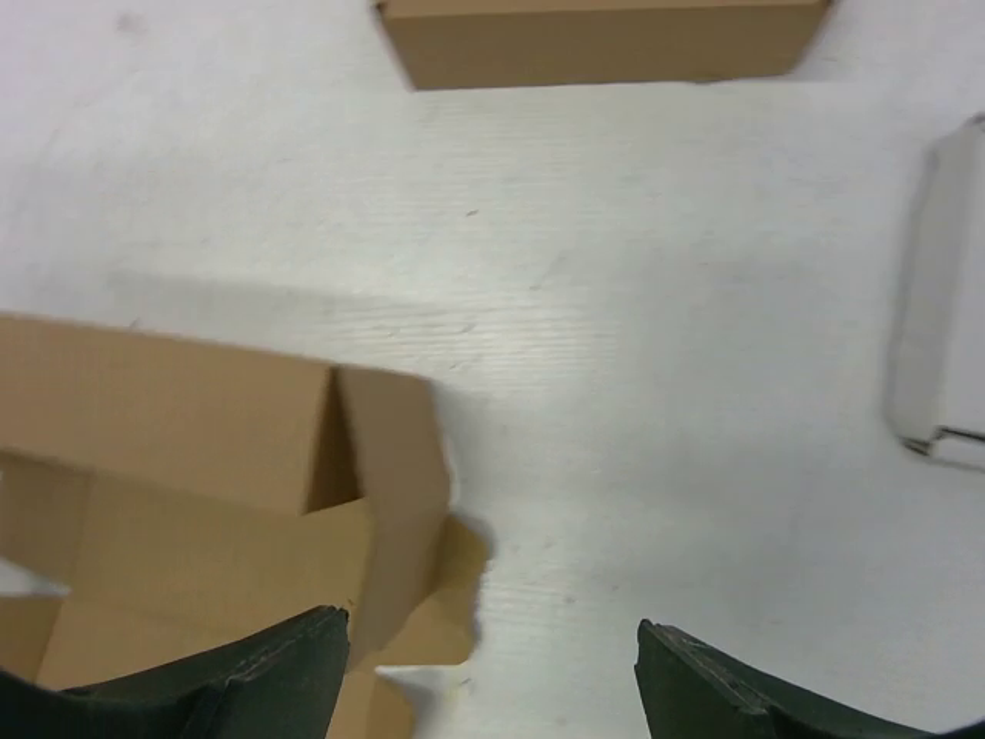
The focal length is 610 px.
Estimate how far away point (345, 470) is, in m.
0.212
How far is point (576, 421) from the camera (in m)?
0.269
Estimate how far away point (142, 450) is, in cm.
19.5
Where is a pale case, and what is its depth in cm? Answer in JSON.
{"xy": [947, 354], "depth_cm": 22.6}
